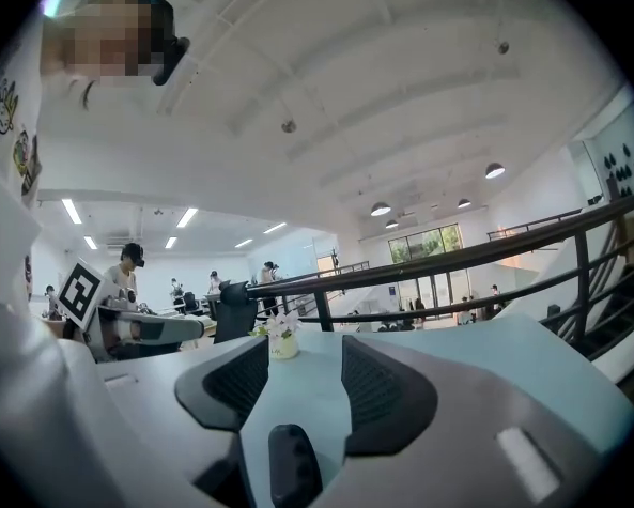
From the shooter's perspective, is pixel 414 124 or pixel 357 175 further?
pixel 357 175

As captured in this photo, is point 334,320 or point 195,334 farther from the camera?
point 334,320

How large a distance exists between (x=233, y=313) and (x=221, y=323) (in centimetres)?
15.9

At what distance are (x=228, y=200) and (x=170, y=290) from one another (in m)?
4.64

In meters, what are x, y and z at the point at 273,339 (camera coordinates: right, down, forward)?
(-0.143, 0.283, 0.483)

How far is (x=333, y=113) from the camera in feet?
7.93

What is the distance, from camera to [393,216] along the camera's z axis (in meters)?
5.99

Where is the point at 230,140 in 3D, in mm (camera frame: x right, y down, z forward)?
(-1519, -2048, 2322)

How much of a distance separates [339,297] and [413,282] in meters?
4.17

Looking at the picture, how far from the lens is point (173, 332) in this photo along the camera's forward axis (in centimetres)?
13.8

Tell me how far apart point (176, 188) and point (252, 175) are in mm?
1424

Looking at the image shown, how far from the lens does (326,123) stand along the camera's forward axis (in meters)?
2.59

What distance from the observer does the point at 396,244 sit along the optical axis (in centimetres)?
622.2

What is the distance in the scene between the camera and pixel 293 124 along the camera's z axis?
173.6 cm

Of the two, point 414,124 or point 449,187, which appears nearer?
point 414,124

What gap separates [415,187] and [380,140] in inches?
102.02

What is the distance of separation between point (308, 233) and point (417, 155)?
4.05m

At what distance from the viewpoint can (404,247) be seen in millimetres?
6084

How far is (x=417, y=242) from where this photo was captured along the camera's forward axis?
5.87 m

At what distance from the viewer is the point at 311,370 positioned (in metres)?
0.44

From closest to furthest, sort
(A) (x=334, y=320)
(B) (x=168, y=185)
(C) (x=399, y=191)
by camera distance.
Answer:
(A) (x=334, y=320) → (B) (x=168, y=185) → (C) (x=399, y=191)

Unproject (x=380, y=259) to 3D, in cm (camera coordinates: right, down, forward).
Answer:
(256.7, 21.1, 636.6)

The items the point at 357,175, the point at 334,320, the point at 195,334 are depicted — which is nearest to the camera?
the point at 195,334
